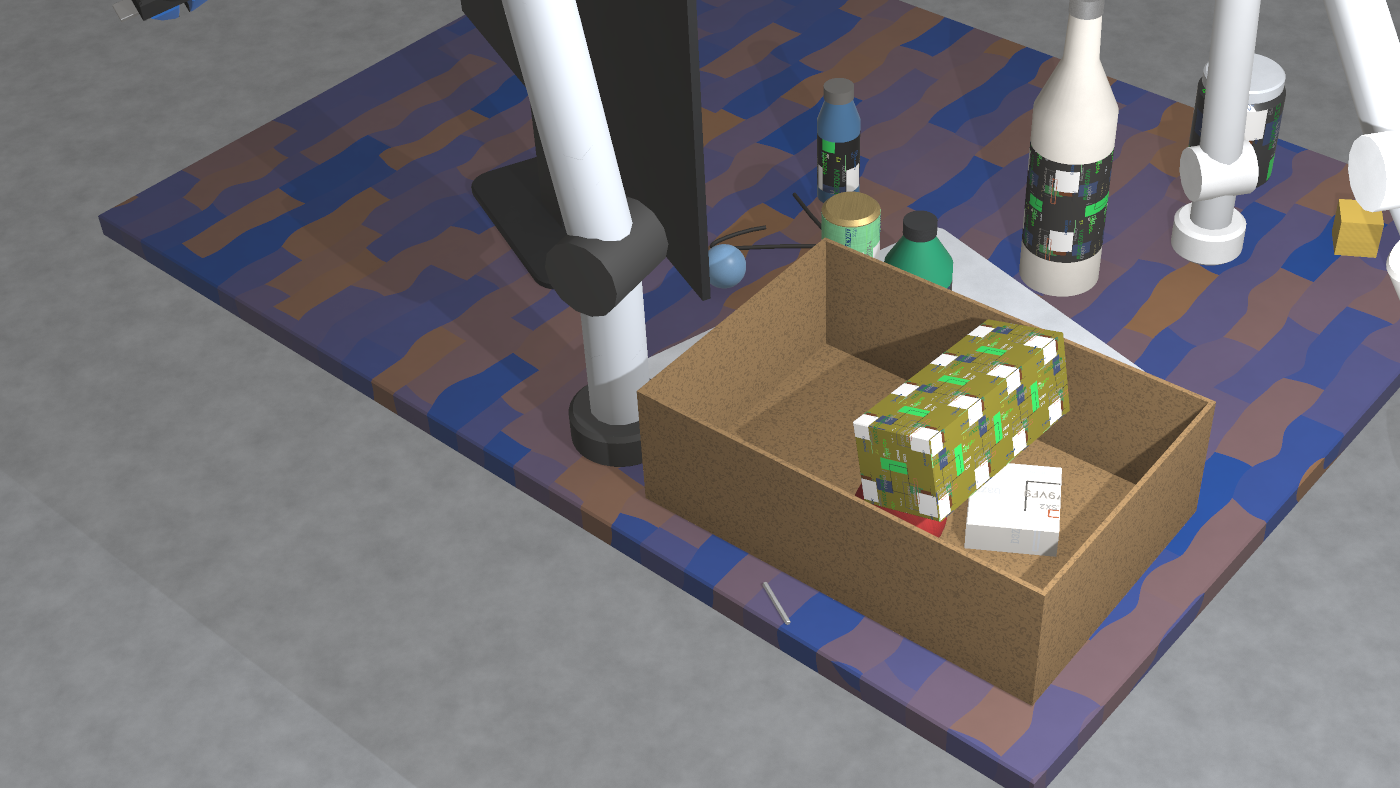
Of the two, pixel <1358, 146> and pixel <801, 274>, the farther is pixel <801, 274>.
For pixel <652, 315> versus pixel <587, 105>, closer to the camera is pixel <587, 105>.
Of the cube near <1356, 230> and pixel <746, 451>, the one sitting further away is the cube near <1356, 230>.
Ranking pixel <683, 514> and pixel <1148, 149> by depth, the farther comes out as pixel <1148, 149>.
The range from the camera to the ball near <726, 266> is 1.78 m.
